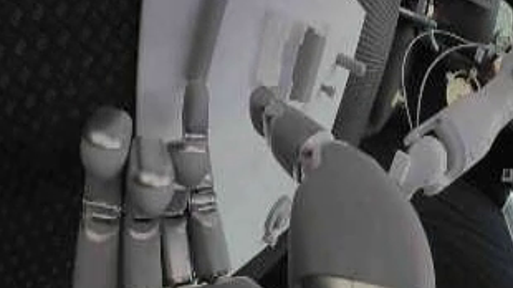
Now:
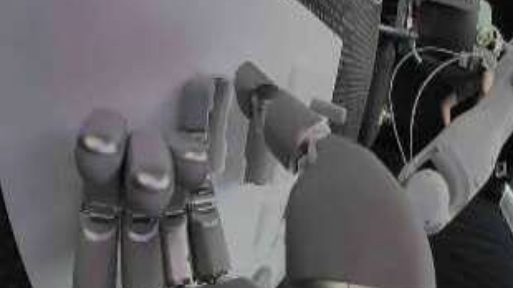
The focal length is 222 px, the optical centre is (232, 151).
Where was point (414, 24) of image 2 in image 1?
[435, 12]
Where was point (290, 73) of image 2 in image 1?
[324, 27]
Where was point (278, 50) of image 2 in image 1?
[318, 7]
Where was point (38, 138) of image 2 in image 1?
[170, 23]
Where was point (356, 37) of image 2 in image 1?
[378, 13]
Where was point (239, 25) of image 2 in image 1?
out of view
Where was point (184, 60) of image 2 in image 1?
out of view
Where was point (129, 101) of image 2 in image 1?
[228, 16]
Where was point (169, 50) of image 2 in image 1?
out of view
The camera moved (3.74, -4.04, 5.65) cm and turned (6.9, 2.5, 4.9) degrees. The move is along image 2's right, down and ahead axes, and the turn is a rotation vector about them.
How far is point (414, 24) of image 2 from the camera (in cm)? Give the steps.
In image 1: (435, 12)
Lens distortion: too large to triangulate
Depth: about 90.8 cm
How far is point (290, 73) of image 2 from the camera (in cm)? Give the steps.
In image 1: (324, 27)
Lens distortion: too large to triangulate
Depth: about 21.3 cm
